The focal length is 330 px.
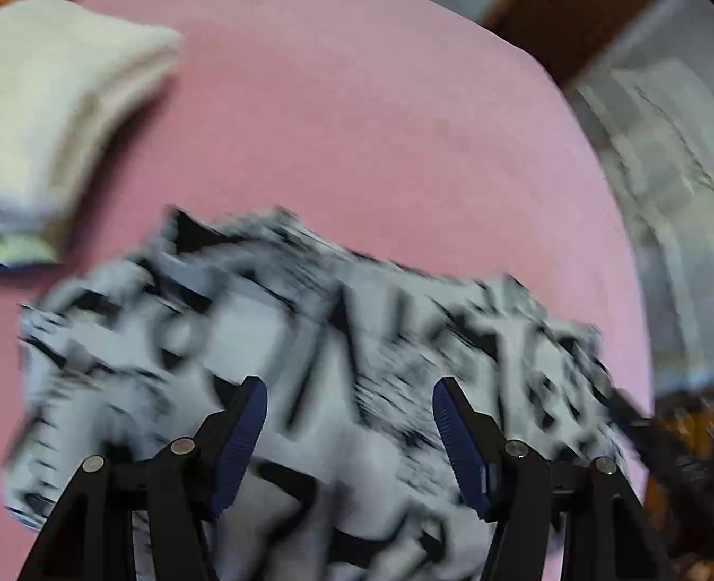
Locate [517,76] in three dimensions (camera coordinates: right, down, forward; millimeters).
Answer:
(501, -660, 763)

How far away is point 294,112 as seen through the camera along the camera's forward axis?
0.340 meters

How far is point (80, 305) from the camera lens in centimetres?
18.3

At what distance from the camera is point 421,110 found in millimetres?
442

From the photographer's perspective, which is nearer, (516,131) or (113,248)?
(113,248)

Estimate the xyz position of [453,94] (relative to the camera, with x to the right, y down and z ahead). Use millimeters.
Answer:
(182, -365, 513)

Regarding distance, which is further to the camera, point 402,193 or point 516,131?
point 516,131

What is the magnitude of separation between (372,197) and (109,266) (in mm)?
257

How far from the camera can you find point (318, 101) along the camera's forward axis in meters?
0.363

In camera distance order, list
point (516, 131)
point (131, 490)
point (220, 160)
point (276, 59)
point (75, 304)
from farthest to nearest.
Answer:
point (516, 131)
point (276, 59)
point (220, 160)
point (75, 304)
point (131, 490)

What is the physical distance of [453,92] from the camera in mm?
517

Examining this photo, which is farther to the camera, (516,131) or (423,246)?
(516,131)

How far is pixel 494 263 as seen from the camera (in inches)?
14.46

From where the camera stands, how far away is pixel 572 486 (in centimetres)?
6.1

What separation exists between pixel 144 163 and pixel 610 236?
844 mm

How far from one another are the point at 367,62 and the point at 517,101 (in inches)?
17.23

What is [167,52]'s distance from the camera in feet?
0.732

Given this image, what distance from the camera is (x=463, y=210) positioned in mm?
381

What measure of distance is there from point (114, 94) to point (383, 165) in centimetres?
29.0

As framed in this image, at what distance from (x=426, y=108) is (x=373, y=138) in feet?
0.513

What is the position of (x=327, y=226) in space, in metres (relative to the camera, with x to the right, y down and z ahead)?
(-0.027, -0.059, 0.297)

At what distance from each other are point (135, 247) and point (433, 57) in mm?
678

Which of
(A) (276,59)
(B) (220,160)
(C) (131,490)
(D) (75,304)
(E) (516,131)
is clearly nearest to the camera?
(C) (131,490)
